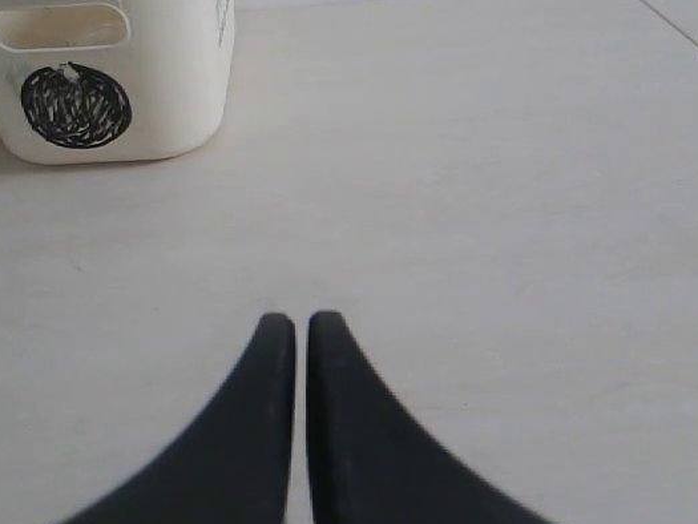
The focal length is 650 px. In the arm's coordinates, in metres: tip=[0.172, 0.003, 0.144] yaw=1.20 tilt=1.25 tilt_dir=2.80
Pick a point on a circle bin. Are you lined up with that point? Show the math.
Circle bin: pixel (85, 24)
Spot straight below the gripper: below the picture
Gap right in the picture ~ -0.170 m
Gap up in the picture ~ 0.382 m
Picture right, in the arm's axes = (cos(yaw), sin(yaw)) = (cos(1.20), sin(1.20)) = (0.362, 0.932)
Picture up, in the arm's axes = (-sin(yaw), cos(yaw)) = (-0.932, 0.362)
Move = gap right * picture right + gap up * picture up = -0.170 * (0.362, 0.932) + 0.382 * (-0.932, 0.362) = (-0.418, -0.020) m
Goal = tip + move = (0.172, 0.003) + (-0.418, -0.020) = (-0.246, -0.017) m
Distance to move = sqrt((-0.418)**2 + (-0.020)**2) = 0.418 m
Lined up (within 0.02 m)? 0.418 >= 0.02, so no
